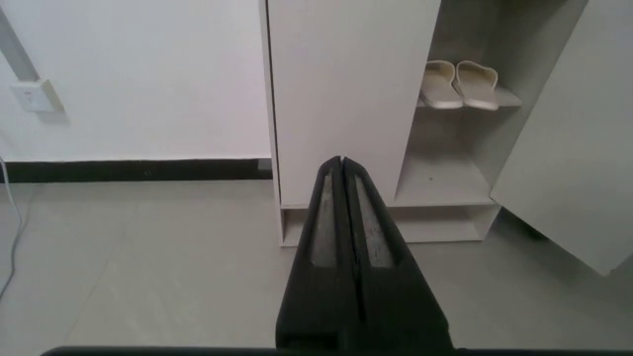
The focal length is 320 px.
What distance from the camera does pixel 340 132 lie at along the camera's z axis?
1.776ft

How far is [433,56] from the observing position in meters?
0.732

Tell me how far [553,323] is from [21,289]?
3.547 feet

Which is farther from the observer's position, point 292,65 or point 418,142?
point 418,142

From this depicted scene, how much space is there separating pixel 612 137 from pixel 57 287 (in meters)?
1.031

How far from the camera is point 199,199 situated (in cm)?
84.6

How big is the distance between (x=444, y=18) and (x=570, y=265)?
628 millimetres

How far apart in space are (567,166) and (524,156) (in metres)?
0.069

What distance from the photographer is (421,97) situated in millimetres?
600

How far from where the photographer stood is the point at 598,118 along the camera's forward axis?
1.576ft

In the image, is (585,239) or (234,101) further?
(234,101)

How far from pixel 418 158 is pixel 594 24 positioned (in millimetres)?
399

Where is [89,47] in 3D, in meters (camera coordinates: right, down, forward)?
(-0.474, -0.281, 0.679)

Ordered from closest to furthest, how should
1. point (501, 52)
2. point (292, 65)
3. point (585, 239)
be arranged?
point (292, 65) → point (585, 239) → point (501, 52)

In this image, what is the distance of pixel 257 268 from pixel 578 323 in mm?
659

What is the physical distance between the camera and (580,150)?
51.5 cm

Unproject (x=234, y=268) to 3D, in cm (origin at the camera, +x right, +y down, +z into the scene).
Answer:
(-17.3, 18.9, 70.4)

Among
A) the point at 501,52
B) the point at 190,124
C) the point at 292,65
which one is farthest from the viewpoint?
the point at 190,124

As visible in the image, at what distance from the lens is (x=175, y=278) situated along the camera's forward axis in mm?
685

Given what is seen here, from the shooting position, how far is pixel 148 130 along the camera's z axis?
2.641 feet

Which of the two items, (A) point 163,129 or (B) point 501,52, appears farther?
(A) point 163,129

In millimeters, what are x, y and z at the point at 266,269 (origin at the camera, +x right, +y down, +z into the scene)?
(-105, 191, 704)

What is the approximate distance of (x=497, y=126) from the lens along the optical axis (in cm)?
68.5
